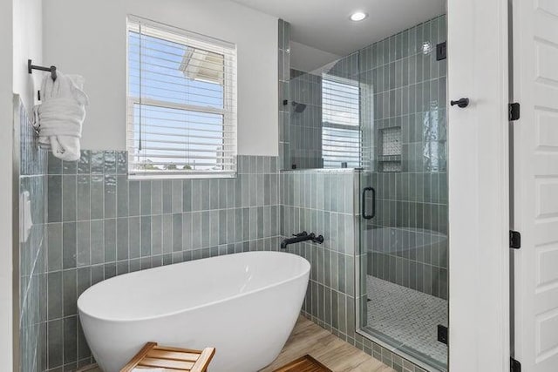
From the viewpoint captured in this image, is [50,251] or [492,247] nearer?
[492,247]

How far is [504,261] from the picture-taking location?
60.7 inches

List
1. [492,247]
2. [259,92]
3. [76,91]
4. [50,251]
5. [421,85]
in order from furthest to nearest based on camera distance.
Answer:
[259,92] → [421,85] → [50,251] → [492,247] → [76,91]

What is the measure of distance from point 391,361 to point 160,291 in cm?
165

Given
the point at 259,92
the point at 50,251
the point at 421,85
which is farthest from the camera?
the point at 259,92

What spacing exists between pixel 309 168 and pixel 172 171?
3.99ft

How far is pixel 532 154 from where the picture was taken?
1559 millimetres

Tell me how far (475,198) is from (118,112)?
230cm

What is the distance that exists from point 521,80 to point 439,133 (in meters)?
0.64

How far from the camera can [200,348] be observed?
162cm

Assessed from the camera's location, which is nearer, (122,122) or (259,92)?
(122,122)

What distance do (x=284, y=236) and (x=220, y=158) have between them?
3.20 feet

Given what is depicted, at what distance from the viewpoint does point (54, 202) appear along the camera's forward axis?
6.32 feet

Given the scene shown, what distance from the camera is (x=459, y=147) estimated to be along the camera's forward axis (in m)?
1.67

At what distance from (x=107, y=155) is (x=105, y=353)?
1240 mm

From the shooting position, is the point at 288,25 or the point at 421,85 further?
the point at 288,25

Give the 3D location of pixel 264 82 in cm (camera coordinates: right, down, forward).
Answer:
(-13, -97, 285)

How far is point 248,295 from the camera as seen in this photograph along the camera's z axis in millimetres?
1735

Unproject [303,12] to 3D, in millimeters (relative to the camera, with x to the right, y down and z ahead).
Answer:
(225, -1573, 2771)

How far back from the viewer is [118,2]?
84.4 inches

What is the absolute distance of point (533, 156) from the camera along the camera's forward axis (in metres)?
1.56

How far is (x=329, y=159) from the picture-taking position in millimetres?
2764

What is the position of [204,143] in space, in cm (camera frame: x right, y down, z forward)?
(-62, -36, 255)
